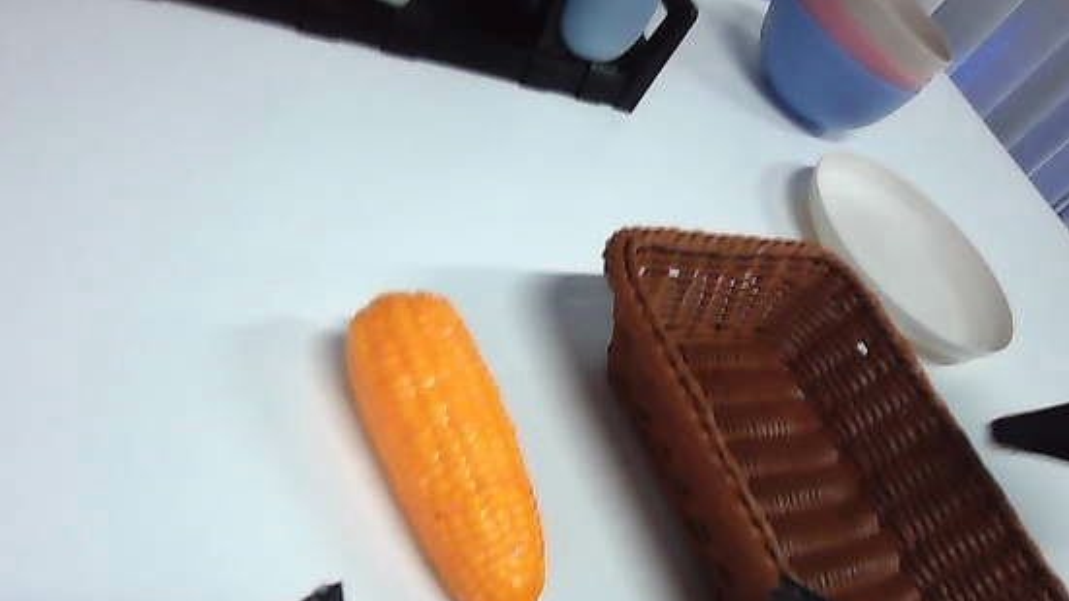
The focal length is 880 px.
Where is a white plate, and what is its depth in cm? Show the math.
Pixel: (907, 256)
Edge pixels: (820, 160), (995, 352)
Apparent size = sqrt((995 - 820)^2 + (352 - 160)^2) = 260 px
Real size ≈ 19.9 cm
Distance from the camera = focal length * real size / apparent size = 880 * 19.9 / 260 = 67.4 cm
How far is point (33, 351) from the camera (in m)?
0.308
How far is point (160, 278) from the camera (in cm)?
35.2
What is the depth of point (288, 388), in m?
0.353
